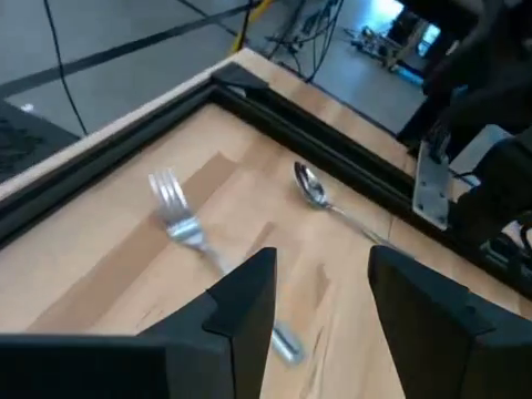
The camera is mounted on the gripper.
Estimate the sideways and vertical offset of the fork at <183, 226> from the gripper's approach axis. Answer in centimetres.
left: 10.5, then down: 6.8
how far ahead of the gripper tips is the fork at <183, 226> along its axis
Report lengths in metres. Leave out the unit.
0.185
